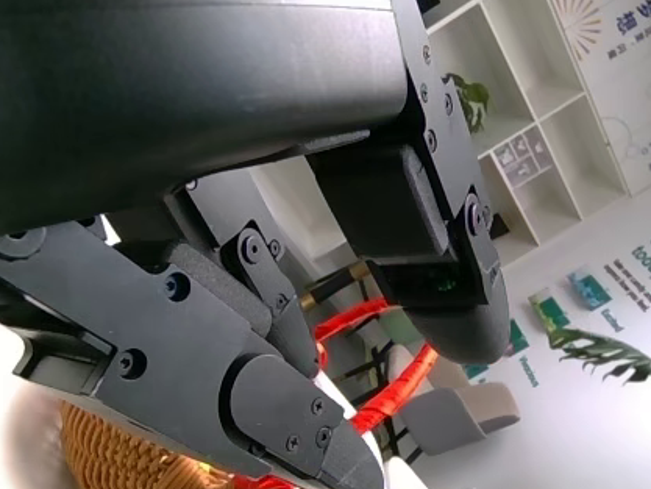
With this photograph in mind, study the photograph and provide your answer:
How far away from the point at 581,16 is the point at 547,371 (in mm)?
2025

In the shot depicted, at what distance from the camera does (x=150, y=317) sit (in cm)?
9.3

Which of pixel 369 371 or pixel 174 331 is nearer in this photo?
pixel 174 331

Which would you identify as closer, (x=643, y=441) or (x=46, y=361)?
(x=46, y=361)

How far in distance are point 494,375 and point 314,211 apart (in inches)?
61.85

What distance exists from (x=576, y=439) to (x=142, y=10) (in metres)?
3.14

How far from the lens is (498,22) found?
3733mm

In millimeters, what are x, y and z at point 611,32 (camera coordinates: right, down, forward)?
(1656, -1238, 3498)

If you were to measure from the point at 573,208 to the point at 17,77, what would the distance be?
4295 millimetres

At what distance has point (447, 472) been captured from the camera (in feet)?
10.24

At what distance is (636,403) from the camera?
2740mm

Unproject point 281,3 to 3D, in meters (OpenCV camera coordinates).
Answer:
(-0.005, -0.027, 0.074)

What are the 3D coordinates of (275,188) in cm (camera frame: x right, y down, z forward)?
(-31.0, -35.4, 405.9)

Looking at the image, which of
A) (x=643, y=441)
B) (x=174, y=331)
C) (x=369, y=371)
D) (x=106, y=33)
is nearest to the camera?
(x=106, y=33)

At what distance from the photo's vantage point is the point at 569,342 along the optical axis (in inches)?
85.17

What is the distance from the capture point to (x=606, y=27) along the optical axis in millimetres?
3486

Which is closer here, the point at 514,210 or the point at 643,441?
the point at 643,441

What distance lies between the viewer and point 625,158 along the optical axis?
12.477 ft

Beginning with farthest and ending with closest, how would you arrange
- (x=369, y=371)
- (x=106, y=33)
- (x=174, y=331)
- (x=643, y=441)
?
1. (x=369, y=371)
2. (x=643, y=441)
3. (x=174, y=331)
4. (x=106, y=33)

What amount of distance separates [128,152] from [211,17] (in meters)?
0.02

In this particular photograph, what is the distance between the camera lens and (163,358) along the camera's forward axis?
0.309 feet

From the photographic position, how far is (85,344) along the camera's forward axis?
0.09 m

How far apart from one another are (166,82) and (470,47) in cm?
410.2
